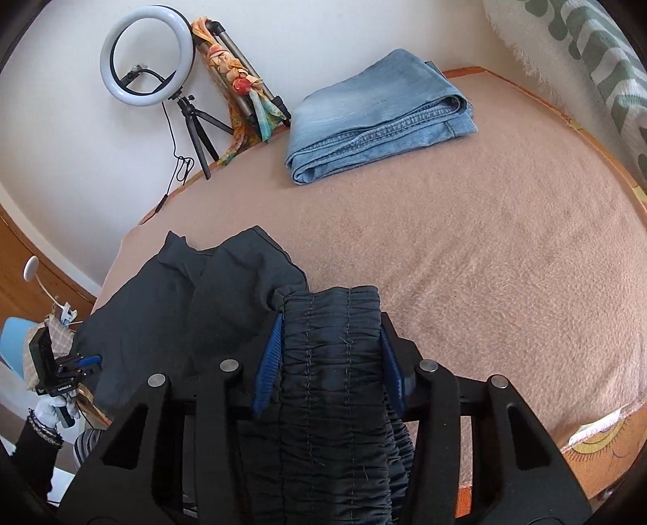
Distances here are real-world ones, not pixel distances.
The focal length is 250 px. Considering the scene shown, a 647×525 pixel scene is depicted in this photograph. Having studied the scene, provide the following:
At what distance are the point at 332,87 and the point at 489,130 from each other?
296 millimetres

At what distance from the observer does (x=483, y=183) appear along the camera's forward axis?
0.173 metres

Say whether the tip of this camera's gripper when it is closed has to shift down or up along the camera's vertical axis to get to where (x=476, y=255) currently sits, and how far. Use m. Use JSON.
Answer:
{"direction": "up", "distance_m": 0.036}

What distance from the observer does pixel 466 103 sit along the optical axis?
7.92 inches

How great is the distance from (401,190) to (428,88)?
0.523 feet

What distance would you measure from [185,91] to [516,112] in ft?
2.054

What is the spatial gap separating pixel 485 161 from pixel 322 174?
17.4cm

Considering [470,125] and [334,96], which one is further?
[334,96]

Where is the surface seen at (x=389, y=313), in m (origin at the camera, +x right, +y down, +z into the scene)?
(0.040, 0.037, 0.149)

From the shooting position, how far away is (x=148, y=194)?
0.669 meters

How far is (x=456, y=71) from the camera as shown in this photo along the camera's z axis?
13.97 inches

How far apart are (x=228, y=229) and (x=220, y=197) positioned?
0.116 metres

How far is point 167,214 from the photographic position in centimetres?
51.6

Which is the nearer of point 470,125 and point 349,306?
point 349,306

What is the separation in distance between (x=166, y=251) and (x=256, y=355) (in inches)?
11.89

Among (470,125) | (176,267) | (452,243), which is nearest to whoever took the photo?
(452,243)

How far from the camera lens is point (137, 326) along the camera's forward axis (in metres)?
0.259

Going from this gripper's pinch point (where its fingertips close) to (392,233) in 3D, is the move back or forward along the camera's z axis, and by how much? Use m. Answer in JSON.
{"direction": "forward", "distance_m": 0.057}

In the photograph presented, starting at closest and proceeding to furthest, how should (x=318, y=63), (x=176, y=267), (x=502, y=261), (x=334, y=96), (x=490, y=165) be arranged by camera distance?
1. (x=502, y=261)
2. (x=490, y=165)
3. (x=176, y=267)
4. (x=334, y=96)
5. (x=318, y=63)

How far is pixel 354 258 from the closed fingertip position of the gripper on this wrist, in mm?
71

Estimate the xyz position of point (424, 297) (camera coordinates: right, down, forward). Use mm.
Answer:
(62, 27, 144)

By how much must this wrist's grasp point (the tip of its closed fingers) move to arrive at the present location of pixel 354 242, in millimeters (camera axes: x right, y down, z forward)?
(23, -46, 68)

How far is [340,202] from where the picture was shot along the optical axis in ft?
0.772

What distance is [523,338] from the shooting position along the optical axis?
99mm

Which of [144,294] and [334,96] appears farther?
[334,96]

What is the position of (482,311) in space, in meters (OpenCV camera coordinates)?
(0.091, 0.033, 0.121)

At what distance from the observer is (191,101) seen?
0.435m
